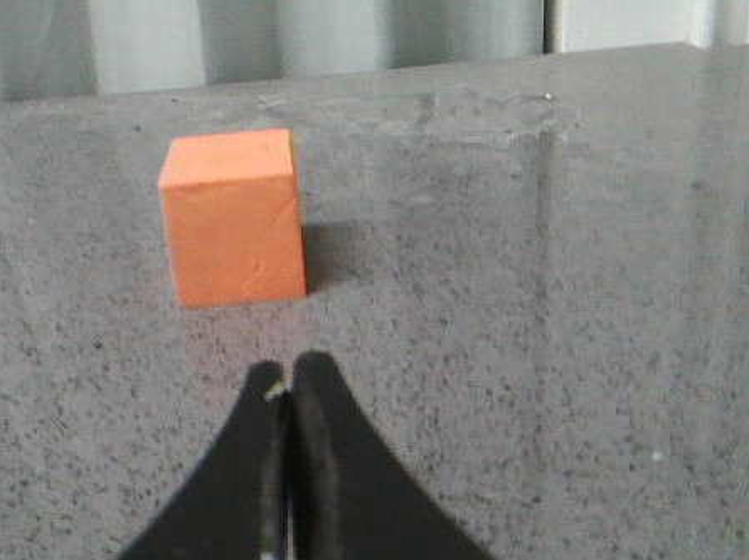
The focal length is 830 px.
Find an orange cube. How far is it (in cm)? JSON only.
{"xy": [228, 184], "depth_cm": 36.0}
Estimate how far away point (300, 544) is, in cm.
9.4
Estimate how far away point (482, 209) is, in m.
0.454
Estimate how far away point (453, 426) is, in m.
0.289
